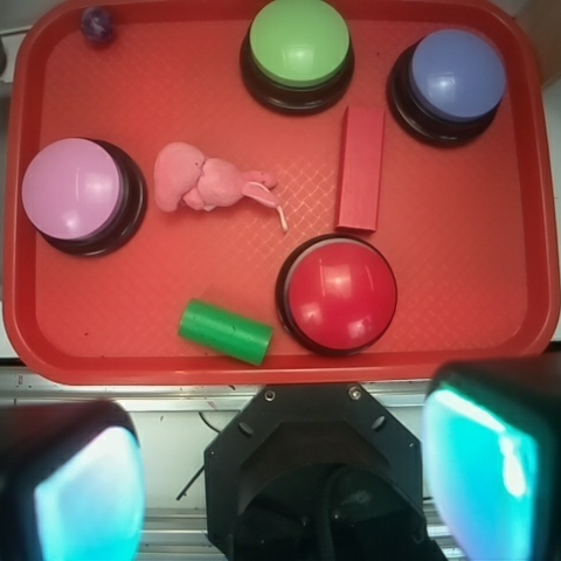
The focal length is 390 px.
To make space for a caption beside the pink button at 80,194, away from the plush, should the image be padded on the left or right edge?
left
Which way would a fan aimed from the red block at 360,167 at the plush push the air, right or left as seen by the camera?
left
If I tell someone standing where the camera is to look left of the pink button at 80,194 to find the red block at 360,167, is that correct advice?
no
